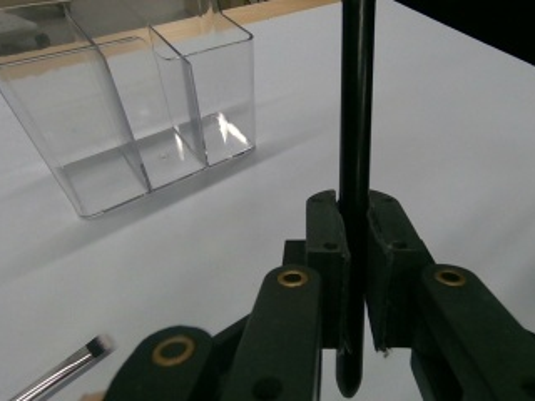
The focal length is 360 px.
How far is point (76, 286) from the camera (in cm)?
19.2
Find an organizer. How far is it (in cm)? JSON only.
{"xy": [124, 81], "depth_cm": 18.2}
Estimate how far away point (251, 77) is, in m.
0.234
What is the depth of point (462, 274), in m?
0.067
